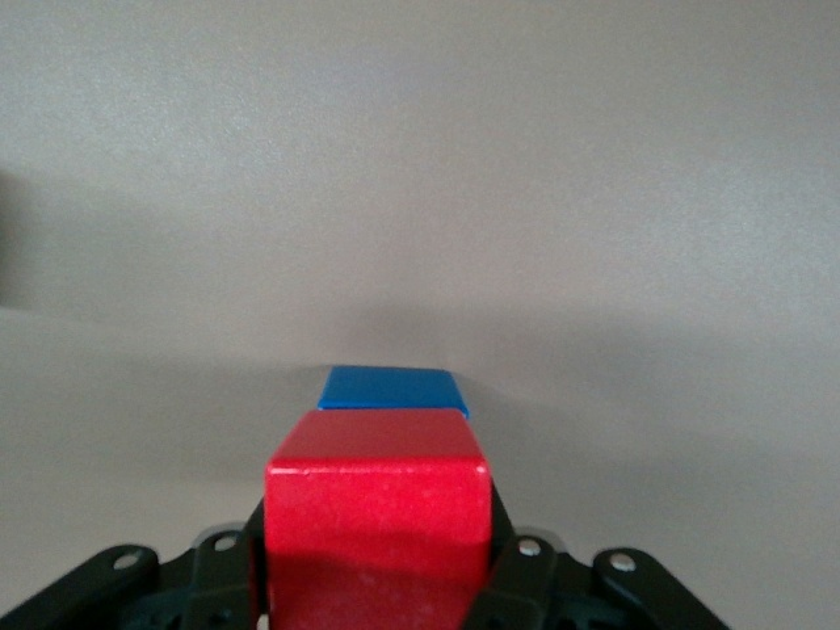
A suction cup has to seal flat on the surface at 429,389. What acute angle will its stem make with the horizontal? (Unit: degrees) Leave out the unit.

1

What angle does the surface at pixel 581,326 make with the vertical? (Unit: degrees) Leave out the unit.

90

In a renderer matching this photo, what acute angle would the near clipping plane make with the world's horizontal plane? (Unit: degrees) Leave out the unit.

9

